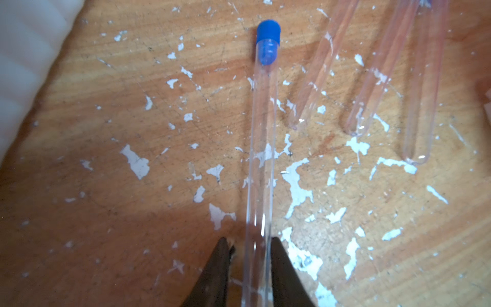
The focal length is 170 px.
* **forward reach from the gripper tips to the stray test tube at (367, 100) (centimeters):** 5.9
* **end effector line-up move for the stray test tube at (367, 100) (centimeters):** 8.3 to the right, 6.2 up
